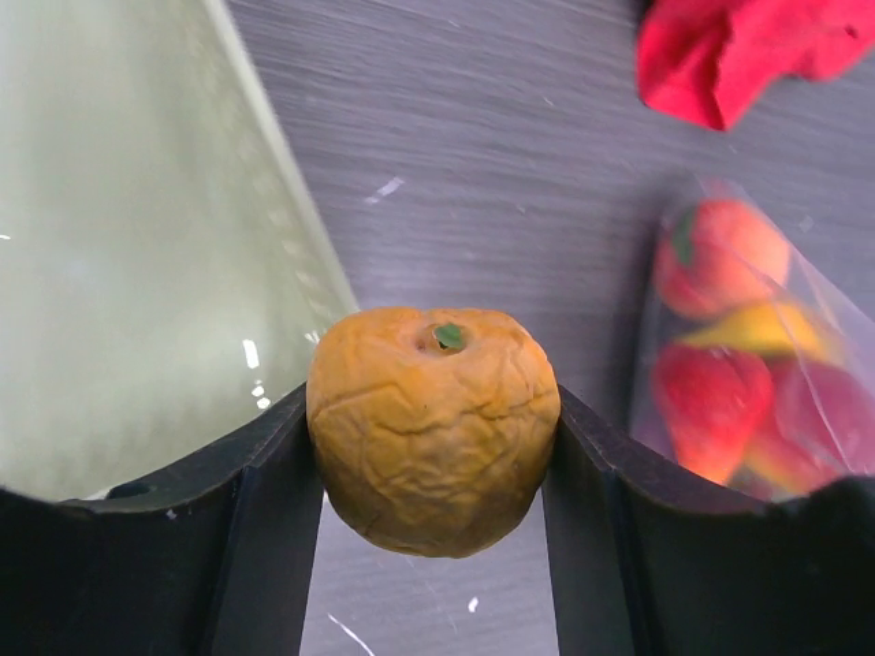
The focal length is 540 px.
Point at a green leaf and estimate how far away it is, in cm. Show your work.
Position in the image: (681, 238)
Edges: (681, 262), (684, 215)
Apparent size = √((684 - 681)² + (262 - 215)²) = 47 px
Actual size ≈ 2.9 cm
Distance = focal length · actual size / apparent size = 540 · 2.9 / 47 = 33.3 cm
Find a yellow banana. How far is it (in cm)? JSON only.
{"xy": [767, 328], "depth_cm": 29.4}
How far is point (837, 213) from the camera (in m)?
0.428
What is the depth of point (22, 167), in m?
0.219
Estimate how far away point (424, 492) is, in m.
0.100
